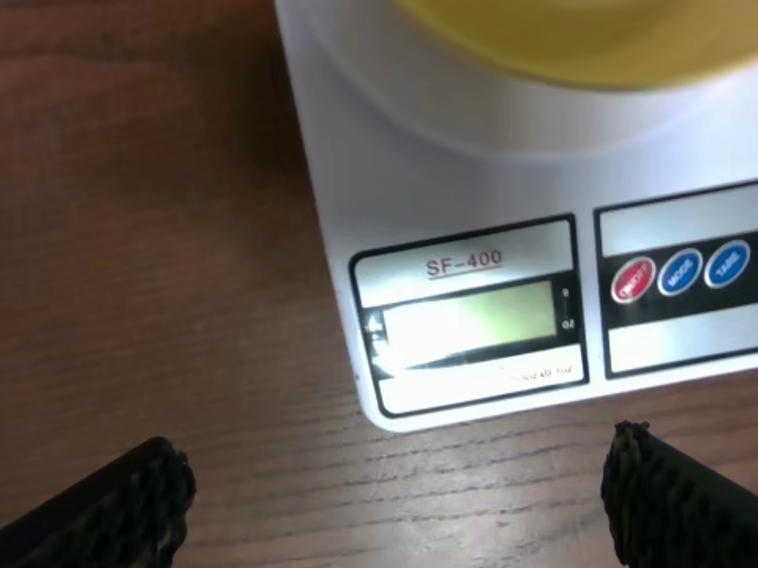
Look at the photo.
side shift to align with the scale at pixel (577, 234): 0.05 m right
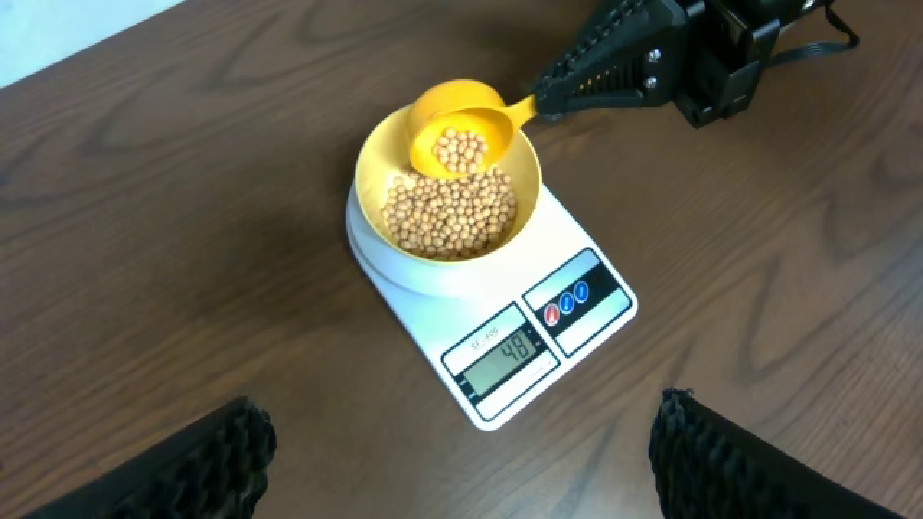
side shift to align with the white scale at pixel (508, 316): 0.03 m right
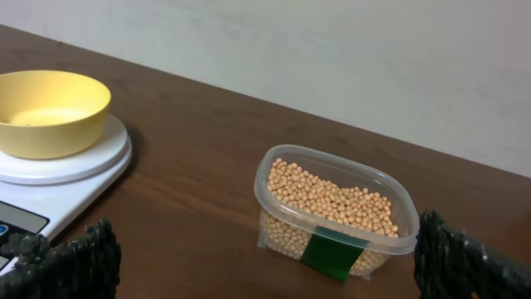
side shift to align with the scale at pixel (30, 195): 0.21 m left
